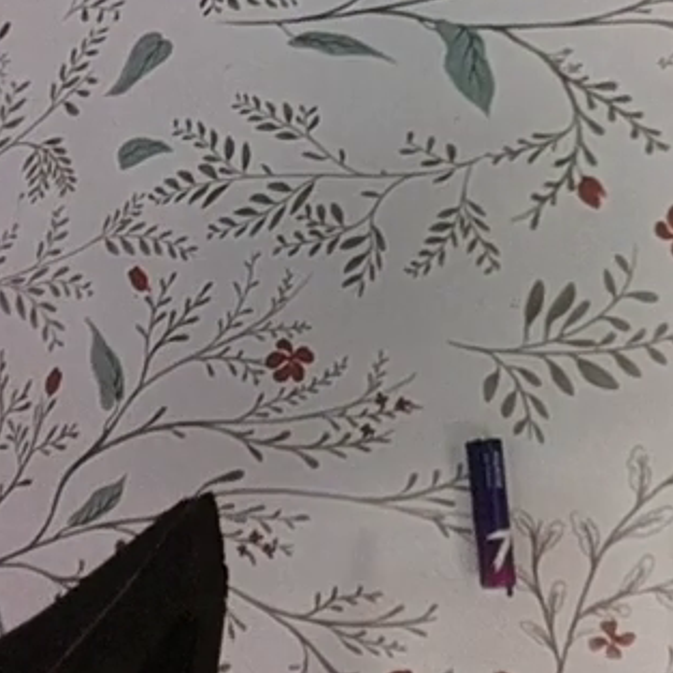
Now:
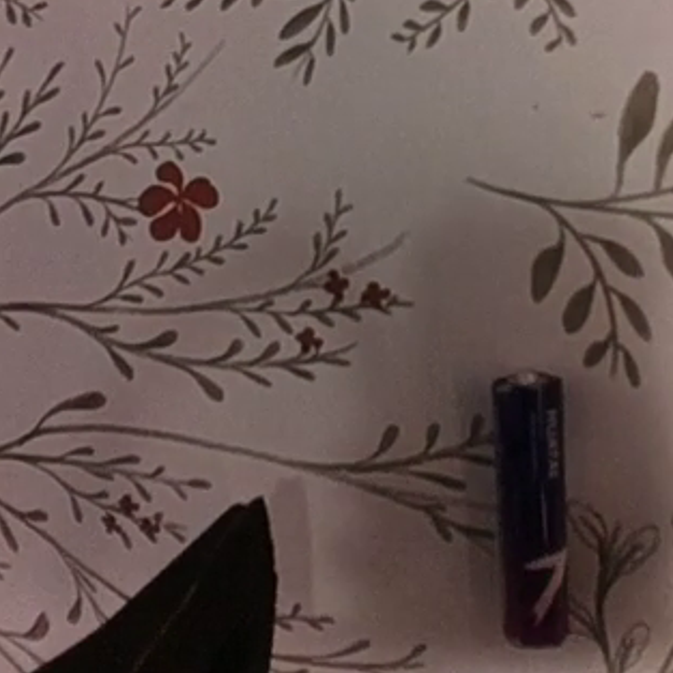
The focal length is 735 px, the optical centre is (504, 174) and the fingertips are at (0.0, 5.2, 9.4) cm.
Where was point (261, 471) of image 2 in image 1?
[339, 506]
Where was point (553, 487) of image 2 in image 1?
[499, 492]
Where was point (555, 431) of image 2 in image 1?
[498, 463]
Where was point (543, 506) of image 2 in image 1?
[495, 503]
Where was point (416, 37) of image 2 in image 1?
[417, 270]
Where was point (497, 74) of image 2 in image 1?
[460, 287]
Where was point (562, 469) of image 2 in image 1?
[504, 486]
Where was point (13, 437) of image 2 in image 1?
[176, 503]
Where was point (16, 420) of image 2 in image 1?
[179, 493]
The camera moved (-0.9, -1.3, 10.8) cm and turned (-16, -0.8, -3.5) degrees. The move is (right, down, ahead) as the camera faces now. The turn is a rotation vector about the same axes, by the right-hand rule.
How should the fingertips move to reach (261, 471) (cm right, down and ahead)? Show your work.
Match in image 1: (339, 506)
Lens distortion: too large to triangulate
Depth by eye ~ 11.1 cm
Right of the camera ~ -4.1 cm
Down from the camera ~ 5.0 cm
Offset = (right, down, depth) - fingertips = (-4.1, 5.0, 11.1) - (0.0, 5.2, 9.4) = (-4.1, -0.2, 1.7) cm
Would closing now pinch that exact spot? no
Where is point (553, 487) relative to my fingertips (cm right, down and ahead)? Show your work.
Match in image 1: (499, 492)
Lens distortion: significant, but it mostly cancels in the depth
With the camera's turn undone = (499, 492) rotated by (16, 0.8, 3.5) degrees = (497, 269)
Shift in y = 269 - 487 = -218 px
Pixels from centre = 269 - 174 = 95 px
Depth = (focal length * move down - pixels from centre * move ahead) / shift = (735 * (-1.3) - 95 * 10.8) / (-218) = (-955.5 - 1026) / (-218) = -1981.5 / (-218) = 9.1 cm
Right of the camera ~ 0.7 cm
Down from the camera ~ 4.1 cm
Offset = (right, down, depth) - fingertips = (0.7, 4.1, 9.1) - (0.0, 5.2, 9.4) = (0.7, -1.1, -0.3) cm
Would closing now pinch that exact spot? maybe
